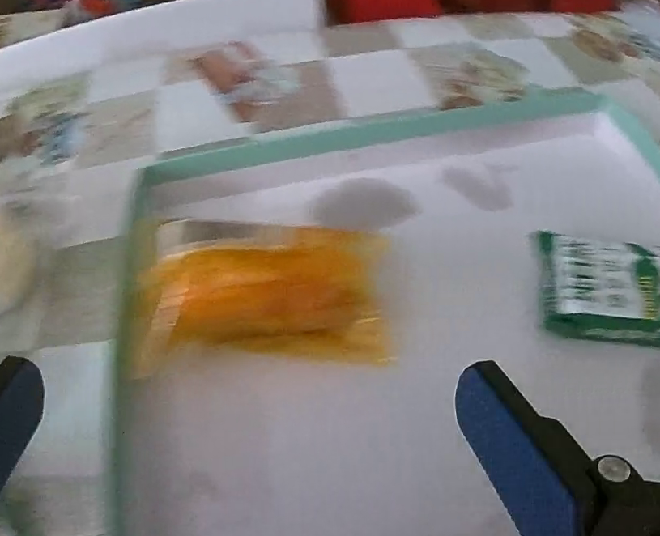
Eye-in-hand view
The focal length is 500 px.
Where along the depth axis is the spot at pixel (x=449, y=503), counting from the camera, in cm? 16.9 cm.
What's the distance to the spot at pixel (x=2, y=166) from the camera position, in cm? 29.4 cm.
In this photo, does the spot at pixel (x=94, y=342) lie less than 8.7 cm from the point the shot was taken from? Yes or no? No.
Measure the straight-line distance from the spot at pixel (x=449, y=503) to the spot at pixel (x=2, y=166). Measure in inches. 13.5 in.
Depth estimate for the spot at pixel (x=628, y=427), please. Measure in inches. 7.0 in.
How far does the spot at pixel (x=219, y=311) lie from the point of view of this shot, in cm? 17.9 cm.
